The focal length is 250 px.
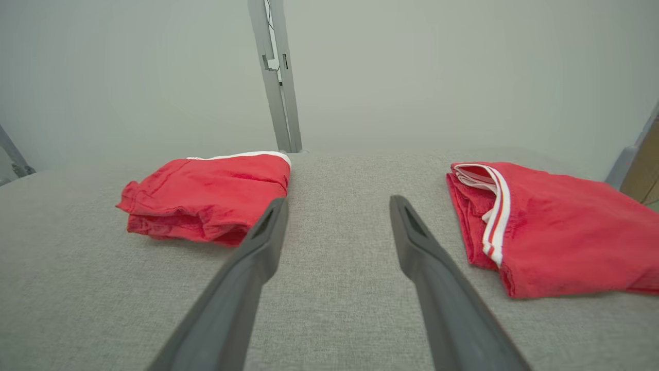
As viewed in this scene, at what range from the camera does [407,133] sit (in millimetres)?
715

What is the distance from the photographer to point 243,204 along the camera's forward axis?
0.245m

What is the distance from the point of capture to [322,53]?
0.626 metres

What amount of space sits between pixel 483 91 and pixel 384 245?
23.40 inches

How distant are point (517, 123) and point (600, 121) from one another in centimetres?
21.8

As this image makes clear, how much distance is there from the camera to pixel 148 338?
0.618 feet

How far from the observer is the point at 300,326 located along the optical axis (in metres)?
0.190

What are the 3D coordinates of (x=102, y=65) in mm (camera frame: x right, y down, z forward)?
(-634, -334, 684)

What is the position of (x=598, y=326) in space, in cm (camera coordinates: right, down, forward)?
(19.6, 10.3, 17.3)

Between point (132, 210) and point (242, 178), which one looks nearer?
point (132, 210)

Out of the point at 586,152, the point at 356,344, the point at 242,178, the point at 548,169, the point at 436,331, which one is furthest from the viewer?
the point at 586,152

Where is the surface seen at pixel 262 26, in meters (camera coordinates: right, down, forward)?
(-0.159, -0.383, 0.607)

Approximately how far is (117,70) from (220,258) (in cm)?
76.7

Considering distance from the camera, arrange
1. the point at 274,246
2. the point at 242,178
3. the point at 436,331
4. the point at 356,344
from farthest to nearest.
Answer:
the point at 242,178 → the point at 356,344 → the point at 274,246 → the point at 436,331

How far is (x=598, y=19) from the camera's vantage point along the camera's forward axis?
528mm

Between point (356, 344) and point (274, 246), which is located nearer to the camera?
point (274, 246)

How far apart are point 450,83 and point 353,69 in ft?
0.807

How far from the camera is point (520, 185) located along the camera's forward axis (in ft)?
0.847

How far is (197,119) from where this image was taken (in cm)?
74.6

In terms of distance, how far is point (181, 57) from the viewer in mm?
657

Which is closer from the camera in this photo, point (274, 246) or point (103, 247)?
point (274, 246)

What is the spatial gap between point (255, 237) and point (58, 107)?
1105mm

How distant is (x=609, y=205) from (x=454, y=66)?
479 millimetres
